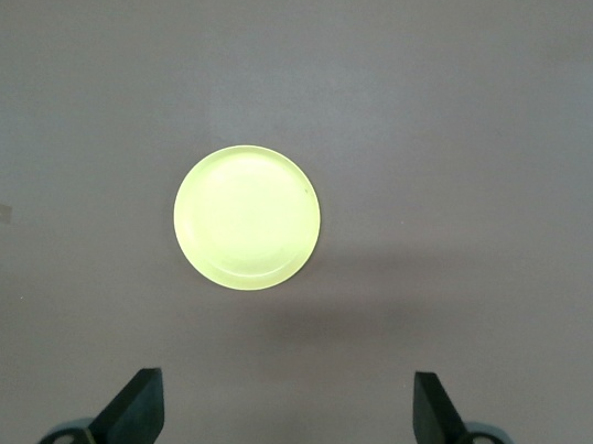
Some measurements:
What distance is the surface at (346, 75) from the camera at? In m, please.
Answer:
Approx. 0.54 metres
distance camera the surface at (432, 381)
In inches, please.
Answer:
Approx. 5 inches
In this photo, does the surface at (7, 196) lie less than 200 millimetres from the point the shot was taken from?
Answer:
No
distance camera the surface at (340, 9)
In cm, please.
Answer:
Approx. 53 centimetres
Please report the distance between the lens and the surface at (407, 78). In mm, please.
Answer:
Approx. 536 millimetres
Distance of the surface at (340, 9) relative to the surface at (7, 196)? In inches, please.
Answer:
Approx. 19 inches
